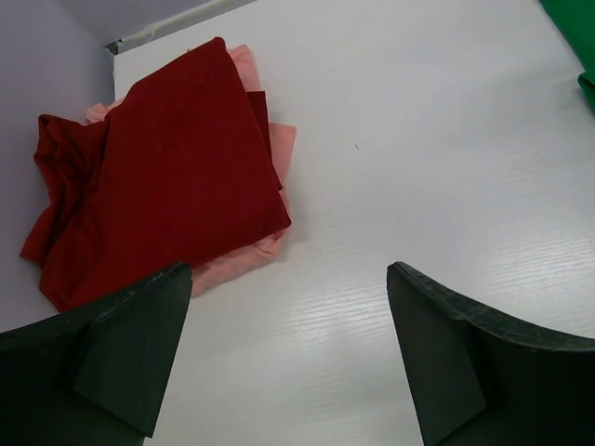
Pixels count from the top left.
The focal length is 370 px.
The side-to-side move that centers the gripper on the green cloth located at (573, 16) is 26.8 centimetres to the right.
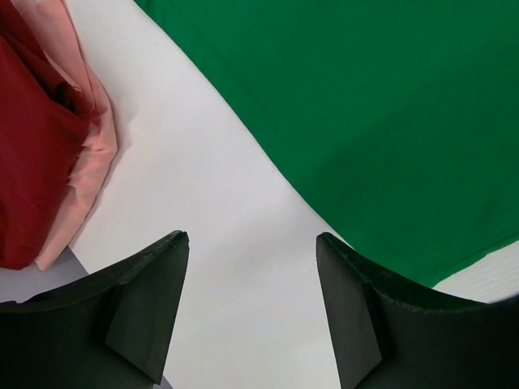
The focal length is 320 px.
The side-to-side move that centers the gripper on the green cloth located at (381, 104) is 8.2 centimetres to the right.
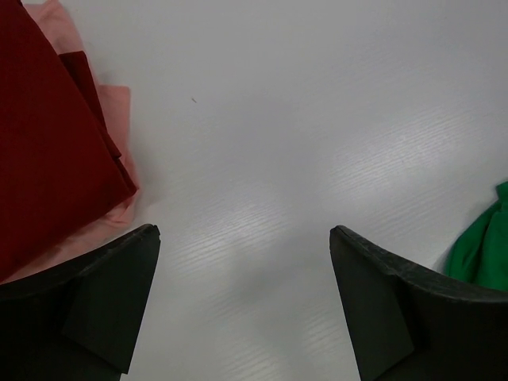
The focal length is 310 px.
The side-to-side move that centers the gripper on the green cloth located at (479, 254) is 20.6 centimetres to the right.
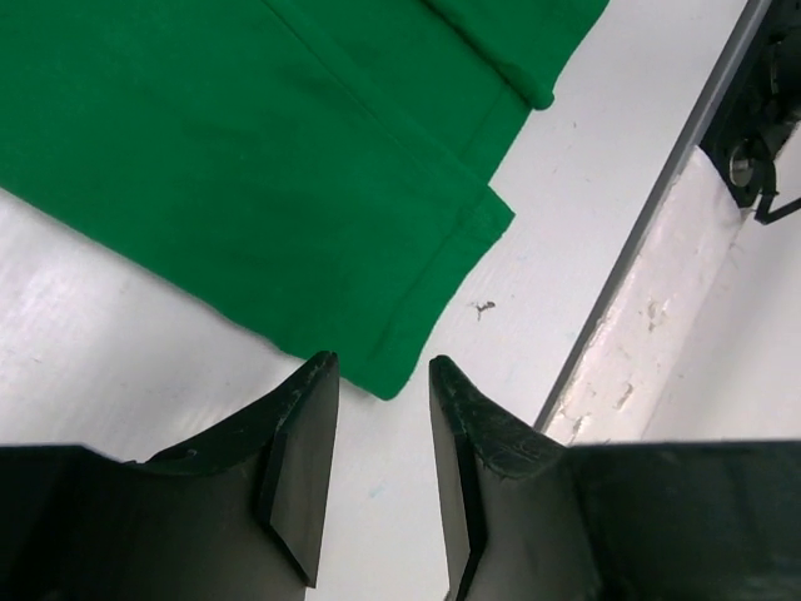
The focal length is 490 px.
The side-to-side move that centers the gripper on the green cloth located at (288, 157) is 3.9 centimetres to the left.
